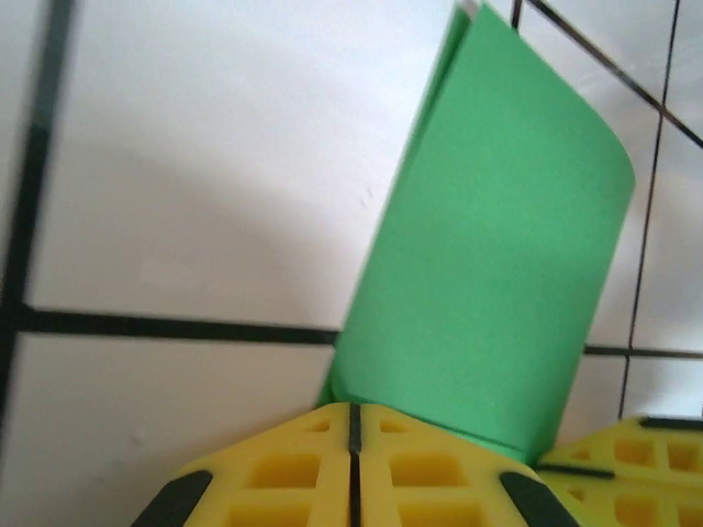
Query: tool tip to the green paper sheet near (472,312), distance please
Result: Estimated at 0.045 m.
